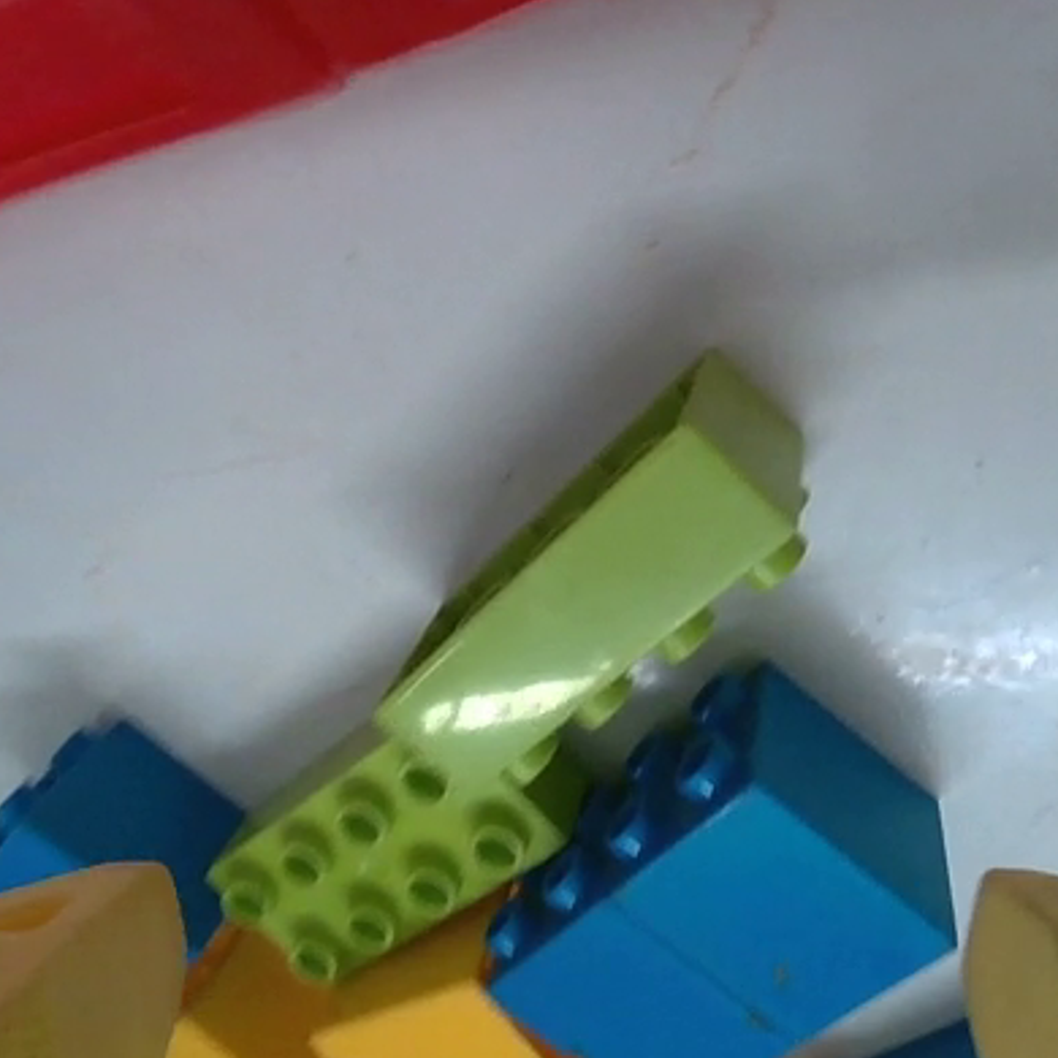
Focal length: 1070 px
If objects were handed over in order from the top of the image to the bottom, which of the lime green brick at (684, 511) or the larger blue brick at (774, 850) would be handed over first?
the lime green brick

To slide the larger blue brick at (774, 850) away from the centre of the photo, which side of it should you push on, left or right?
left

